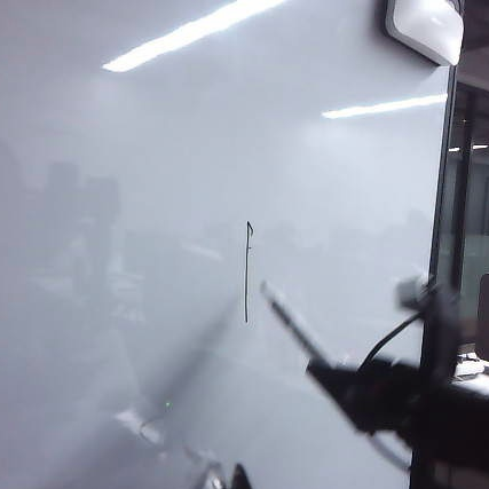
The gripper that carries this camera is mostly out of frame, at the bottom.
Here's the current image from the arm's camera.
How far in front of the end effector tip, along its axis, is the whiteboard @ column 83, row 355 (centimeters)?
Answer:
~26.7 centimeters
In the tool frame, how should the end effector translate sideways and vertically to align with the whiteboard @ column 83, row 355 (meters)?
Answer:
0.146 meters left, 0.177 meters down
